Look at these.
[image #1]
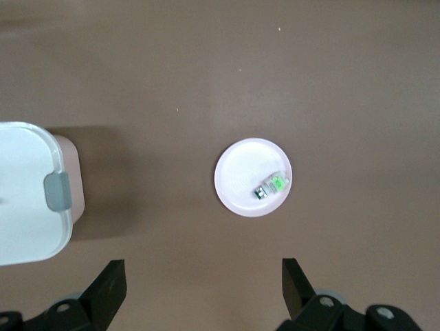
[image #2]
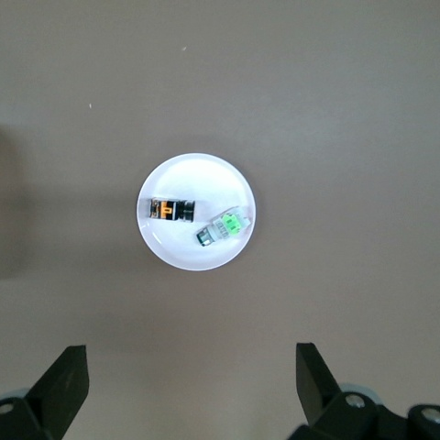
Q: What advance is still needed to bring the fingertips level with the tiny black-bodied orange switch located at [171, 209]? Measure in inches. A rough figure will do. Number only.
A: 15
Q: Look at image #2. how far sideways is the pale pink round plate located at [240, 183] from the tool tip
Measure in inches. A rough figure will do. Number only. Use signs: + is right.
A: 2
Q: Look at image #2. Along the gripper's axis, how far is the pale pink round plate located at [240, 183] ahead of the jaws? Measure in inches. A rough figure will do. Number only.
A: 16
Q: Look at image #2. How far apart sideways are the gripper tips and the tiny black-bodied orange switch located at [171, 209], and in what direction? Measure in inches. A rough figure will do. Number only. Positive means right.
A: -2
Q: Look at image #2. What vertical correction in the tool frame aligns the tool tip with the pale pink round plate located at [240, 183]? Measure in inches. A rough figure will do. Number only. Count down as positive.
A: -3
